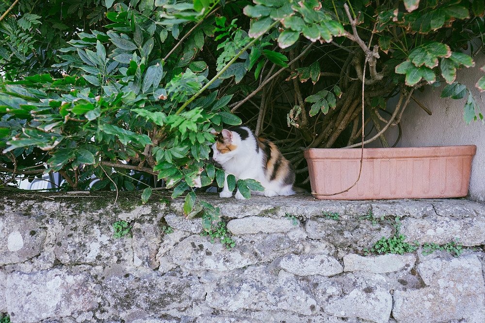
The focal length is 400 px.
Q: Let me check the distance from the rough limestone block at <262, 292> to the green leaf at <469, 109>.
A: The actual distance between the rough limestone block at <262, 292> and the green leaf at <469, 109> is close to 2.8 feet.
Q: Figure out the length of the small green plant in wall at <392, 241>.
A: The true length of the small green plant in wall at <392, 241>, not its pixel size, is 0.6 feet.
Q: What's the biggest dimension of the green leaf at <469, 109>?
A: The object referred to as the green leaf at <469, 109> is roughly 0.3 feet long.
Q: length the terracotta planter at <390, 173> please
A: Measured end to end, the terracotta planter at <390, 173> is approximately 1.9 feet.
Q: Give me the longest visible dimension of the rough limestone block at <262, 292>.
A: The actual length of the rough limestone block at <262, 292> is close to 1.2 feet.
